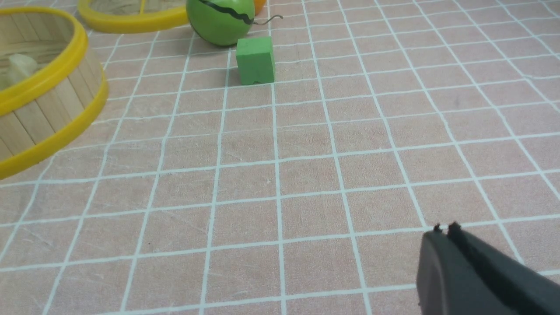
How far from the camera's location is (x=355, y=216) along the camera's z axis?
28.0 centimetres

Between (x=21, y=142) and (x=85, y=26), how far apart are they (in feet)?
0.91

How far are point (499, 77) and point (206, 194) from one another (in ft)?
0.98

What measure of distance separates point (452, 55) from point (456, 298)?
1.303ft

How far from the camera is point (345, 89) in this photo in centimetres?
39.3

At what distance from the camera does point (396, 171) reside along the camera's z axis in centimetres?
30.8

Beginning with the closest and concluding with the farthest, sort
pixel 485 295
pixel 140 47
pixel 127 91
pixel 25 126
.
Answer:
pixel 485 295
pixel 25 126
pixel 127 91
pixel 140 47

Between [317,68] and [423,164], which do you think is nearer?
[423,164]

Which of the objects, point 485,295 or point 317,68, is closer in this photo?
point 485,295

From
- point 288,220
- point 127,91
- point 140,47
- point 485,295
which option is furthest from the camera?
point 140,47

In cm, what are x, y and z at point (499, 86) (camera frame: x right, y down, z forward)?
(19.9, -7.4, 37.6)

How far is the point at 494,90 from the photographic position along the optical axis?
372mm

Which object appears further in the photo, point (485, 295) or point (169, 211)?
point (169, 211)

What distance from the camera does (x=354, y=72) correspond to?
41.5 cm

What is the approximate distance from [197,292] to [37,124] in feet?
0.70

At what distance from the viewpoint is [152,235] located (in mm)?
281

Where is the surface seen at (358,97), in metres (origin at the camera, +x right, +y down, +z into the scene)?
(0.068, -0.065, 0.382)

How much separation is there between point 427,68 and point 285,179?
207 mm

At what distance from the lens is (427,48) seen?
1.433 ft

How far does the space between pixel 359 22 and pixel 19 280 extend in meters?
0.44

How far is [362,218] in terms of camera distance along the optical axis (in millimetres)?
278

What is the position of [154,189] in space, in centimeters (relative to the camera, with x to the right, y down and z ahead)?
(-10.5, 1.9, 31.4)

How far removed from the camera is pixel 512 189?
0.29m
